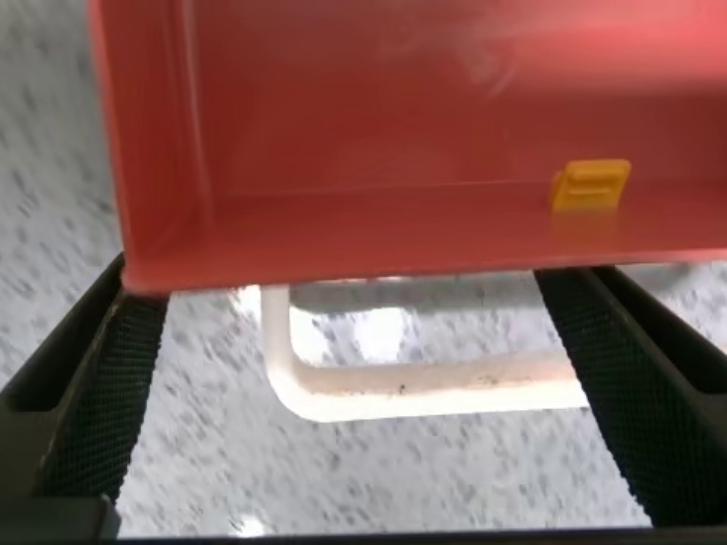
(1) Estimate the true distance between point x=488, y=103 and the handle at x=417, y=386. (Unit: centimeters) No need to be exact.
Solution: 9
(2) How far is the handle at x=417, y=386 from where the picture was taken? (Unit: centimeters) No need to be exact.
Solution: 16
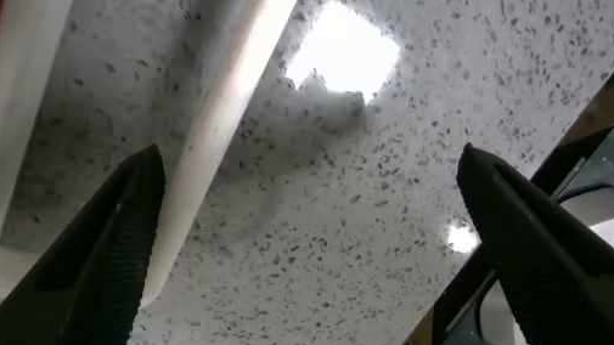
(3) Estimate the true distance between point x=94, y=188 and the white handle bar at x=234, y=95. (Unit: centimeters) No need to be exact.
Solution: 6
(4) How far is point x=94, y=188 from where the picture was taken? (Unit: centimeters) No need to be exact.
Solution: 14
